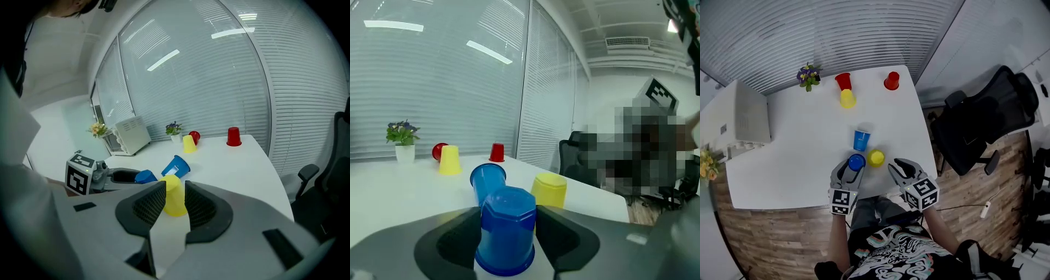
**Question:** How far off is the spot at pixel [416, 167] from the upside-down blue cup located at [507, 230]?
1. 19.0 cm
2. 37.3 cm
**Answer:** 2.

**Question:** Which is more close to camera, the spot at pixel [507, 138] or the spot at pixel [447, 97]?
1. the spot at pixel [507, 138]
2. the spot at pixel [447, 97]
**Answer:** 2.

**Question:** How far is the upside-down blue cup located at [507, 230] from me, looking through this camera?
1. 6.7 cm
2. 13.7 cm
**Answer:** 1.

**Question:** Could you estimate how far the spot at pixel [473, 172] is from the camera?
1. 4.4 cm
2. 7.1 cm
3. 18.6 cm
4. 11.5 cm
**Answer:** 3.

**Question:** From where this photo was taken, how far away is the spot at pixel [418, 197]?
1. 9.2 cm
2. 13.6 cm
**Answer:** 2.

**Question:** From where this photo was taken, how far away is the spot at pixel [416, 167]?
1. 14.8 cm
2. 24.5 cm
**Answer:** 2.

